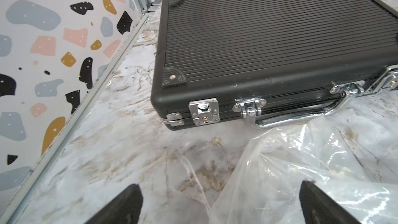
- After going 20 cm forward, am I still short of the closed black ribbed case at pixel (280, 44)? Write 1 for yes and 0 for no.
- 0
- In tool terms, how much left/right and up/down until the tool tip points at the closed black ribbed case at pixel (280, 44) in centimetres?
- Right 6.4 cm; up 5.9 cm.
